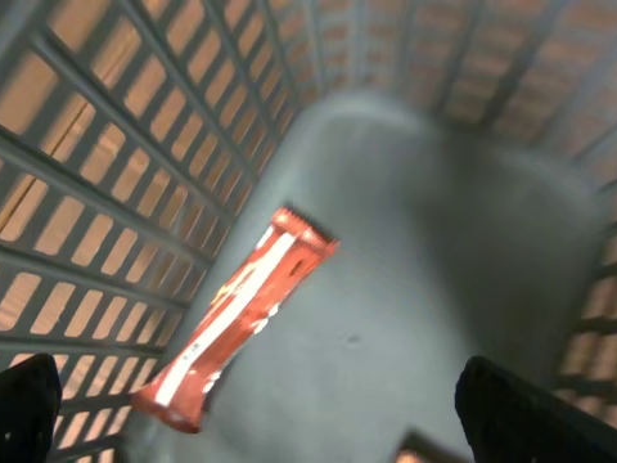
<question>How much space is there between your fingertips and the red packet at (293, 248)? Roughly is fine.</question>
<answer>22 cm</answer>
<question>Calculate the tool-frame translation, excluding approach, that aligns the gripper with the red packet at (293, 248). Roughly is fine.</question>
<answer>right: 3 cm, down: 7 cm</answer>
